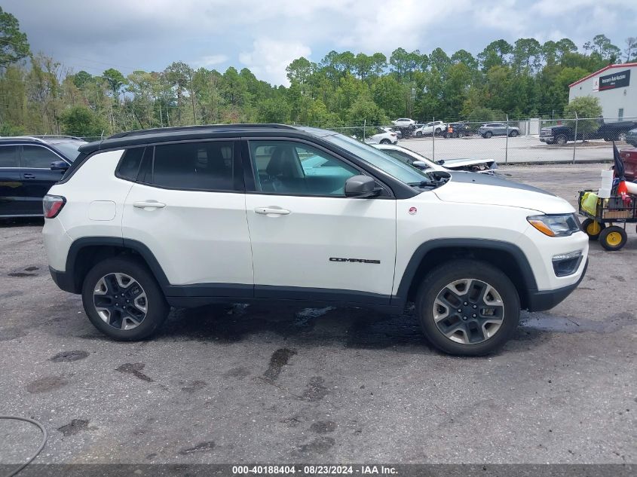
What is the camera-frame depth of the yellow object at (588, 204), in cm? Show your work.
Opposite edges: (590, 191), (590, 215)
Physical size across the view ≈ 34.1 cm
Size in pixels = 215 − 191 = 24 px
Focal length ≈ 570 px
Depth = focal length × physical size ÷ size in pixels = 570 × 34.1 ÷ 24 = 809.9 cm
